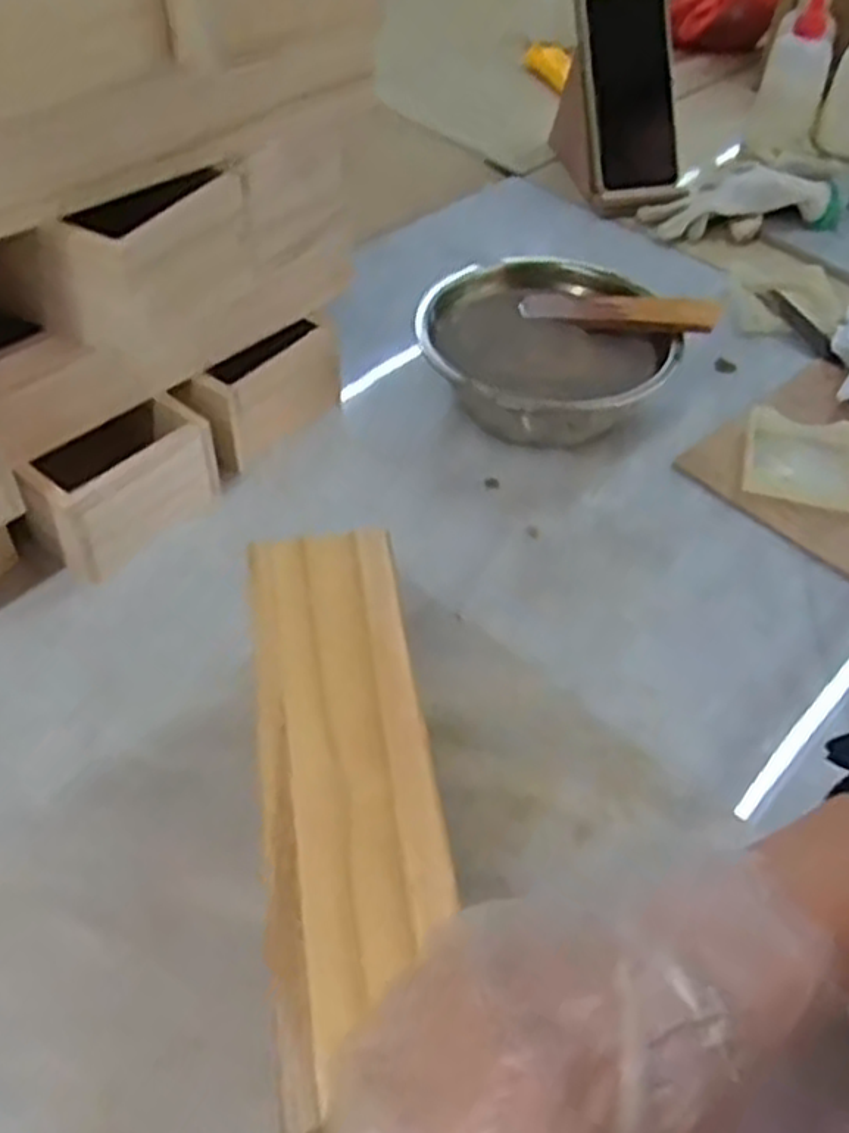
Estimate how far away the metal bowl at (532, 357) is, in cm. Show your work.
Endpoints: (414, 337), (685, 337)
Actual size: about 18.5 cm
Apparent size = 685 - 414 = 271 px
Focal length: about 980 px
Distance = focal length * actual size / apparent size = 980 * 18.5 / 271 = 66.9 cm
